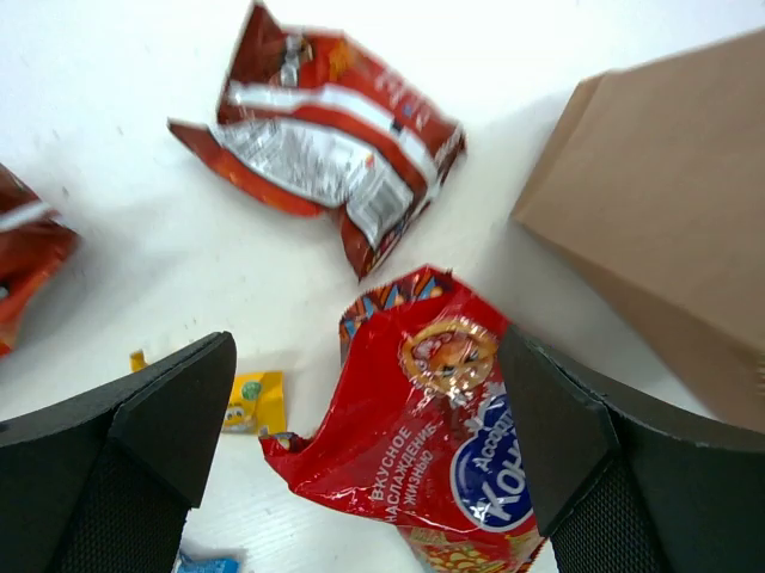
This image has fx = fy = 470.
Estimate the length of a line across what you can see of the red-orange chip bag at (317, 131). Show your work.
True size: about 19.2 cm
Edges: (231, 67), (423, 209)
Size in the image = sqrt((423 - 231)^2 + (209 - 67)^2) = 239 px
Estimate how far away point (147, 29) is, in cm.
41.8
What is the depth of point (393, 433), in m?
0.30
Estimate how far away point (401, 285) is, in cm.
32.1
